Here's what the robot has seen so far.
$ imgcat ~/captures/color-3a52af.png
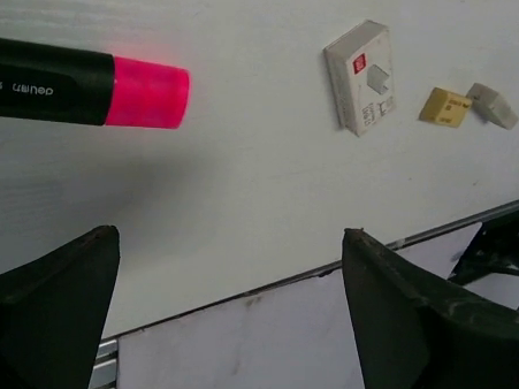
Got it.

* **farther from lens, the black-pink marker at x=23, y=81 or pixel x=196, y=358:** Pixel x=196, y=358.
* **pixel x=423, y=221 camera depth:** 15.9 inches.
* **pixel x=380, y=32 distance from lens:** 8.8 inches.
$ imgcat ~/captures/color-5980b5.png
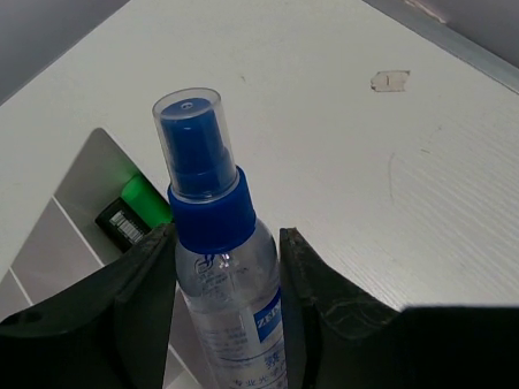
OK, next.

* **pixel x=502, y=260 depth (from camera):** 12.0 inches.
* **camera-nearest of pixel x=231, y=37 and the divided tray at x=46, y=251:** The divided tray at x=46, y=251.
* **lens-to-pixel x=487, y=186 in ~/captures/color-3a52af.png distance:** 17.4 inches.
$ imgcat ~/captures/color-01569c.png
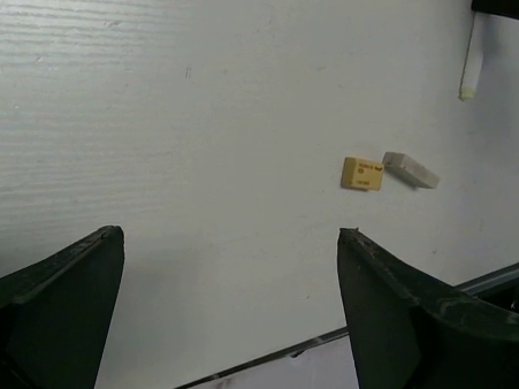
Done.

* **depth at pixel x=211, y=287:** 11.8 inches.
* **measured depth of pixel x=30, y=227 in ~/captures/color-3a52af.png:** 7.5 inches.
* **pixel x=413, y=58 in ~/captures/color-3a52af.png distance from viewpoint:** 10.7 inches.
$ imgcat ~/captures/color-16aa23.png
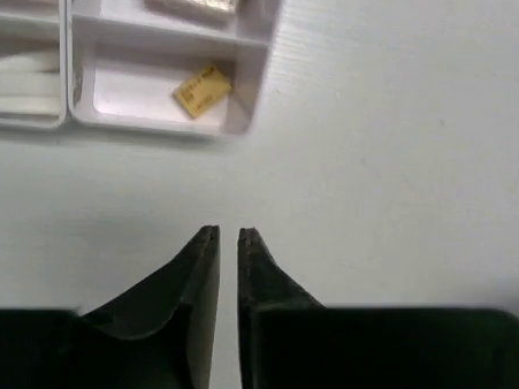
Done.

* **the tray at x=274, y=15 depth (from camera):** 8.5 inches.
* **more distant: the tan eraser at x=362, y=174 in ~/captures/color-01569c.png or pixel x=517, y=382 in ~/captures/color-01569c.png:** The tan eraser at x=362, y=174 in ~/captures/color-01569c.png.
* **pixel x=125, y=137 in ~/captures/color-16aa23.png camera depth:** 11.7 inches.
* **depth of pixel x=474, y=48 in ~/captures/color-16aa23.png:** 13.6 inches.
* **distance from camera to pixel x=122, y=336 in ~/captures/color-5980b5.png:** 3.1 inches.
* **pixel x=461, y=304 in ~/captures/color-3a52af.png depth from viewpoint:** 3.3 inches.
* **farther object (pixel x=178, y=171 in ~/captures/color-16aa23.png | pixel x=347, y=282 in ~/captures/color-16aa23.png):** Pixel x=347, y=282 in ~/captures/color-16aa23.png.
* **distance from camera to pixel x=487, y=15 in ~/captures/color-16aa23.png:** 13.4 inches.
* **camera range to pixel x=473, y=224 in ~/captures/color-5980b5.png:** 12.5 inches.
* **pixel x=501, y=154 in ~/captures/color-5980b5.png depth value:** 13.0 inches.
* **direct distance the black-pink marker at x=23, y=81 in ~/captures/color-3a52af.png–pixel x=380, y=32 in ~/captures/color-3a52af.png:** 6.5 inches.
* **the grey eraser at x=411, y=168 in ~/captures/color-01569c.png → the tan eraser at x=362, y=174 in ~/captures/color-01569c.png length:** 1.9 inches.
